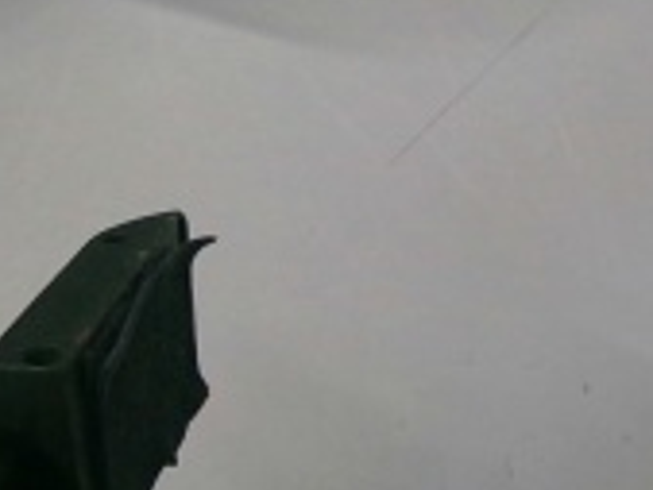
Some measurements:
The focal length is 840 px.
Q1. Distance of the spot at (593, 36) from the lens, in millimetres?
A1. Around 241 millimetres.

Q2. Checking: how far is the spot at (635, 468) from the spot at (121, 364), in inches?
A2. Close to 4.0 inches.

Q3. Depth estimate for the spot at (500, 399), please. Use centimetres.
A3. Somewhere near 16.0 centimetres.

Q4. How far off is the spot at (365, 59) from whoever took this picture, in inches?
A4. The camera is 10.2 inches from the spot at (365, 59).

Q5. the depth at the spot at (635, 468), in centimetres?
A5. Roughly 14.4 centimetres from the viewpoint.

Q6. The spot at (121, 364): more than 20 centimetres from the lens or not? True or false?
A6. false

